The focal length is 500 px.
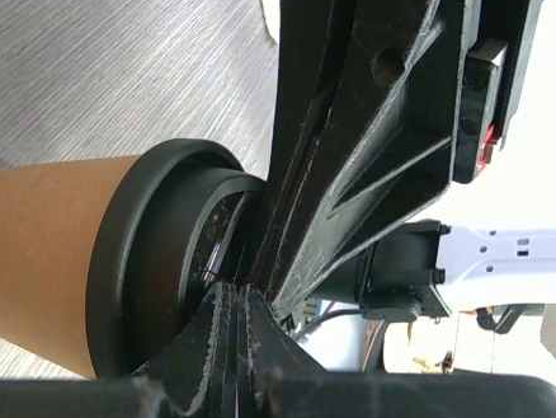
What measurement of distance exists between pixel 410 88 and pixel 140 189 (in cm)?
8.7

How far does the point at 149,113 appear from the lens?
0.898 feet

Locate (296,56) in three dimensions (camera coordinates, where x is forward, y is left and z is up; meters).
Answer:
(0.149, -0.005, 0.045)

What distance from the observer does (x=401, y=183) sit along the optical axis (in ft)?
0.587

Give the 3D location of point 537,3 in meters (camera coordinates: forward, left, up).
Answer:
(0.146, -0.072, 0.057)

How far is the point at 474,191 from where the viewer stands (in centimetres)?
77.0

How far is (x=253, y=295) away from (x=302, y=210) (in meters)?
0.031

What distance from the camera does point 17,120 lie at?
19.3 cm

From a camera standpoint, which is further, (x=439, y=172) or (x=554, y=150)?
(x=554, y=150)

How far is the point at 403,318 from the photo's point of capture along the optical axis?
1.521 ft

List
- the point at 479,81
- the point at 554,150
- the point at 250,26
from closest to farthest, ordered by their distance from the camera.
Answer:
the point at 479,81
the point at 250,26
the point at 554,150

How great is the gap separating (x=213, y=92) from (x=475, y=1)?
226 mm

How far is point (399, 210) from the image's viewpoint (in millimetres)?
176

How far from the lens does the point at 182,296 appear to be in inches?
4.85

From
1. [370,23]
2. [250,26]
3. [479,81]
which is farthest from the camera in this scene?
[250,26]

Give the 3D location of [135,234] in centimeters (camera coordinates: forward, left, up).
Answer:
(12.8, 3.7, -0.7)

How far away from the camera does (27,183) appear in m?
0.154

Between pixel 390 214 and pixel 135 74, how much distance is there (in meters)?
0.159

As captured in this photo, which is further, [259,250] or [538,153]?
[538,153]

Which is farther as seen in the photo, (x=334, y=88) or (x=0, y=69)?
(x=0, y=69)

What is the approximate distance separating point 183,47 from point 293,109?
0.174 m

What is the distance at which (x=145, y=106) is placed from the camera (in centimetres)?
27.1

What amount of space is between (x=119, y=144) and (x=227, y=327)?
17.4 centimetres
